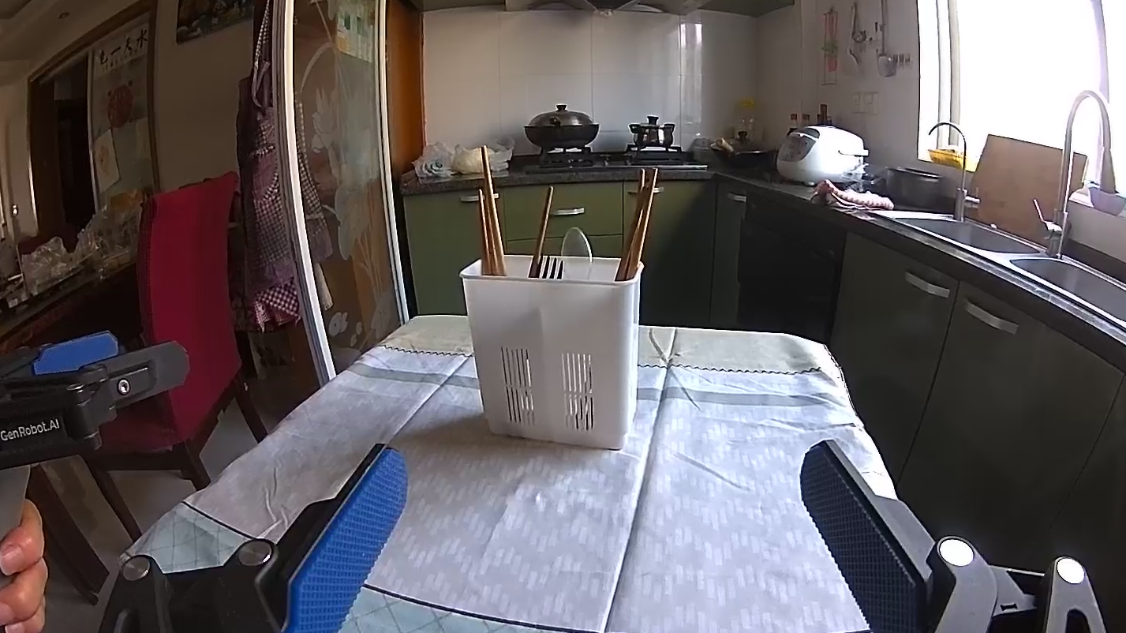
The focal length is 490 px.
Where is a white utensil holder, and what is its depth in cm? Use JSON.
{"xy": [555, 346], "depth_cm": 38.6}
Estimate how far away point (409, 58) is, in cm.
187.3
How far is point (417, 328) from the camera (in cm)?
67.6
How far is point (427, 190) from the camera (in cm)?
175.2
